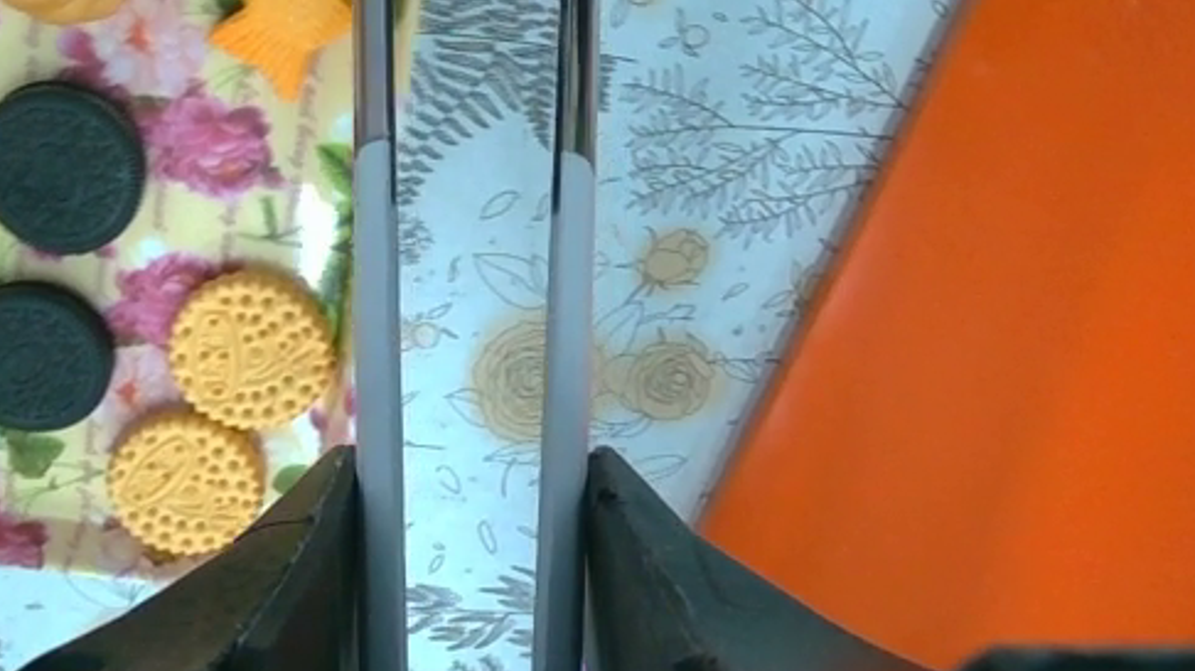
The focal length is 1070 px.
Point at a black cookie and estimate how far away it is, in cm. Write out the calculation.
Location: (30, 345)
Edge pixels: (31, 283), (31, 431)
Span in pixels = 431 - 283 = 148 px
True span ≈ 4.4 cm
Depth = focal length * true span / span in pixels = 1070 * 4.4 / 148 = 31.8 cm
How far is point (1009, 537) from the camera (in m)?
0.357
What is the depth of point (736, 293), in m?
0.325
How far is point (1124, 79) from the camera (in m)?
0.305
